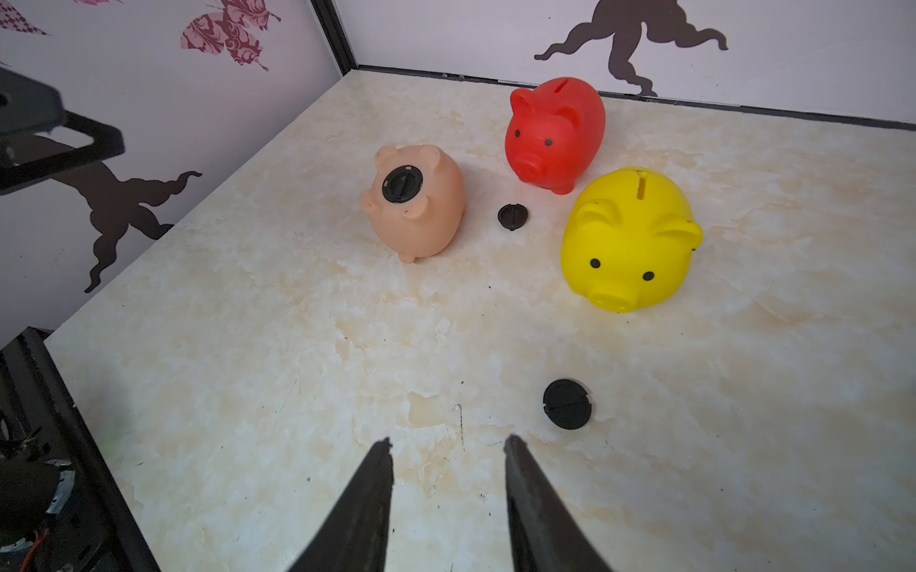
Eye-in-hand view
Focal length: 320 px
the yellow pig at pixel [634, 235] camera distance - 0.234 meters
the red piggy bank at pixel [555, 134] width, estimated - 0.103 meters
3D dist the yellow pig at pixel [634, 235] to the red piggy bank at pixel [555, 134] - 0.147 meters
